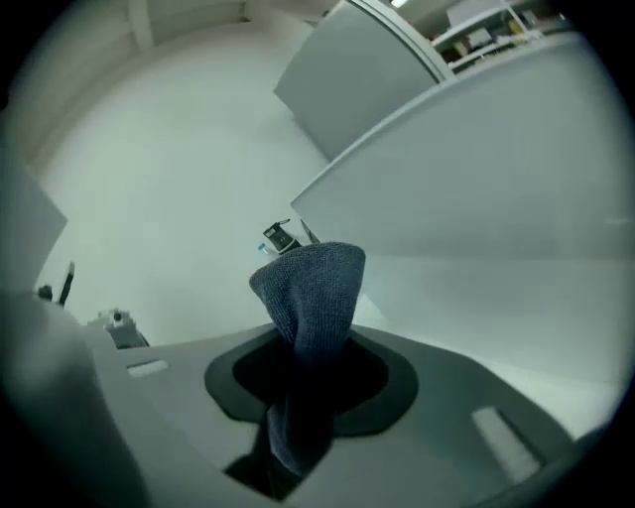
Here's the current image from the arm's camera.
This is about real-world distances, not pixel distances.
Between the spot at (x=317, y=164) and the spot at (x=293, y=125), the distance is 239 mm.
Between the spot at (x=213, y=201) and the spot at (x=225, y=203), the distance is 50 mm.
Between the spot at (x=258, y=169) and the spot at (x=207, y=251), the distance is 402 mm.
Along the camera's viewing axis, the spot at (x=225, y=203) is 537 mm out.
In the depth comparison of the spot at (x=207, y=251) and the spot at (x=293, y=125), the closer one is the spot at (x=207, y=251).
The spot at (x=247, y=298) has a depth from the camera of 584 mm.
